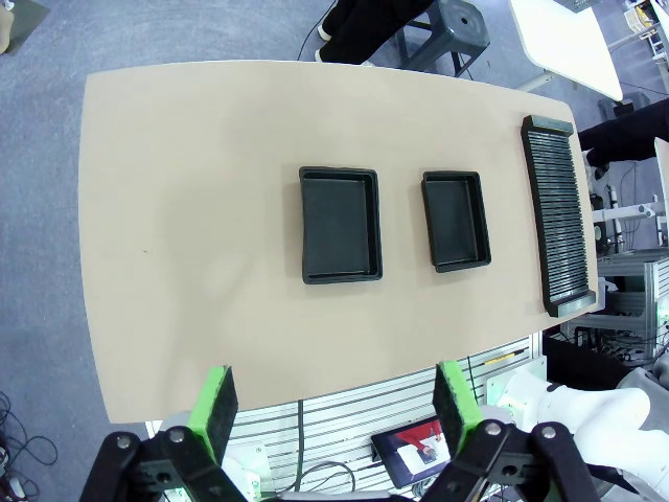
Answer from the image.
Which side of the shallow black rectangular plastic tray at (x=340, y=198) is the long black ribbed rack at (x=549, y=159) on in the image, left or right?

right

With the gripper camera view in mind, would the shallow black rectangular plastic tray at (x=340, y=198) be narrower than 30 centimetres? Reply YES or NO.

YES

